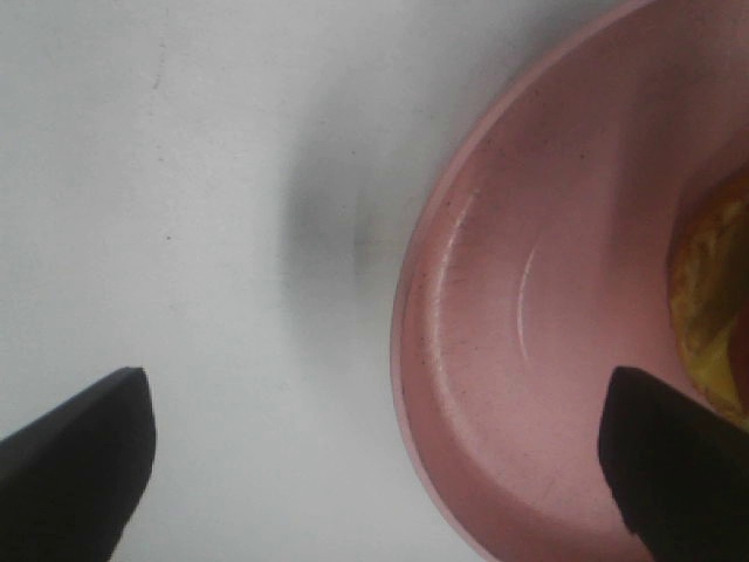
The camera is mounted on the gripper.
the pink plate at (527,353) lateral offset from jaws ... Right: 5.2cm.
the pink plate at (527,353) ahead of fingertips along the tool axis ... 6.9cm.
